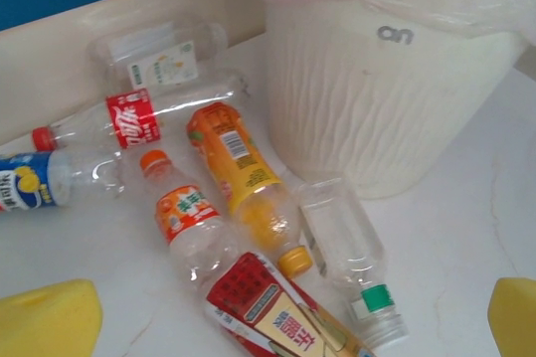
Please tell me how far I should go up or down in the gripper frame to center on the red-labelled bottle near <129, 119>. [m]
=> The gripper's vertical error to the red-labelled bottle near <129, 119>, expressed in its own frame, is 0.077 m down.
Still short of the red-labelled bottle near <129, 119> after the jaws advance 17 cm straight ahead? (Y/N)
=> Y
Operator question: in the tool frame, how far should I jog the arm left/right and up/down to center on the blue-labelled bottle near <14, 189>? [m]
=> It's 0.260 m left and 0.115 m down in the gripper's frame.
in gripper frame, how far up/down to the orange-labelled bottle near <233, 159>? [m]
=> Move the gripper 0.104 m down.
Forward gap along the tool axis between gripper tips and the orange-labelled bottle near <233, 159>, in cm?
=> Around 28.4 cm forward.
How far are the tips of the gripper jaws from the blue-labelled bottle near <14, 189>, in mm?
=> Approximately 373 mm.
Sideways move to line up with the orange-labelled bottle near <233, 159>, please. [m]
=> Roughly 0.059 m left.
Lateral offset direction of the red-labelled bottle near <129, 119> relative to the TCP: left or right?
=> Should be left.
